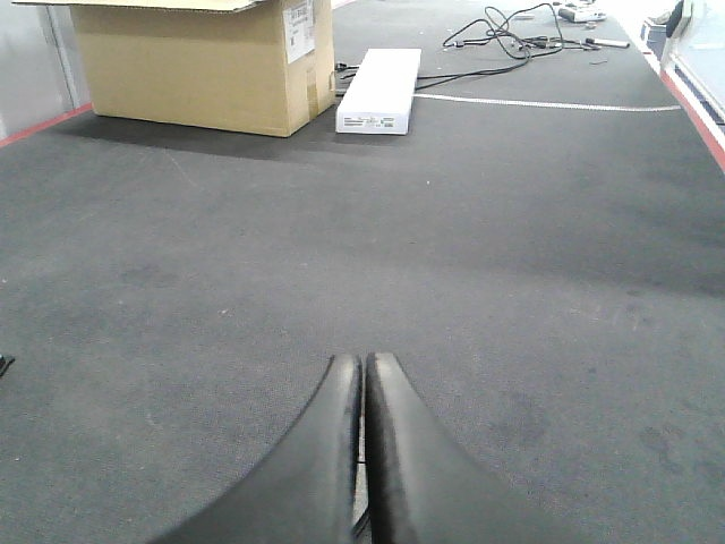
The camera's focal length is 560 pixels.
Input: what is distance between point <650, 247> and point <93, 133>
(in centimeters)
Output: 101.5
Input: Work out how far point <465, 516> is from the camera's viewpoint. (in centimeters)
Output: 6.3
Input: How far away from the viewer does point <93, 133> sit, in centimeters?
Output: 112.2
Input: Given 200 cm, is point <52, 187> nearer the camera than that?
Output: Yes.
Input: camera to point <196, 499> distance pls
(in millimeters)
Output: 407
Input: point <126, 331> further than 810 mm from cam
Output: No.
